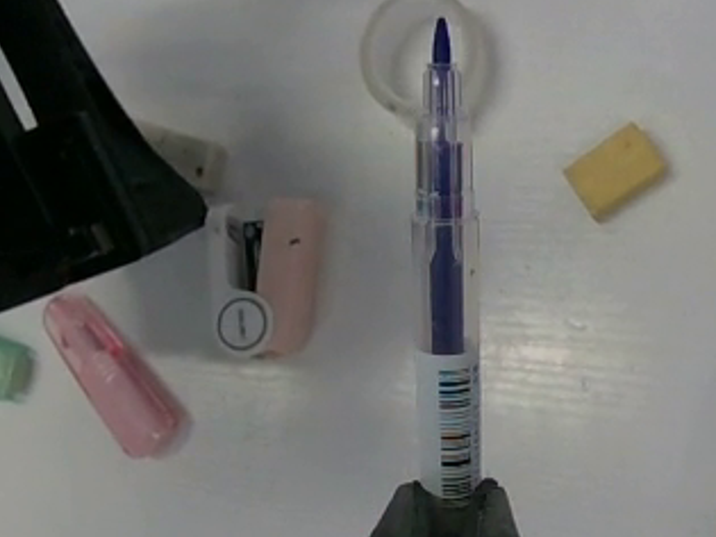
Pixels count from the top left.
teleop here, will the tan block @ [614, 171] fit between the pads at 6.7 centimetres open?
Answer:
yes
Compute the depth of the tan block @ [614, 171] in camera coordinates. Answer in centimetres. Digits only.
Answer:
33.2
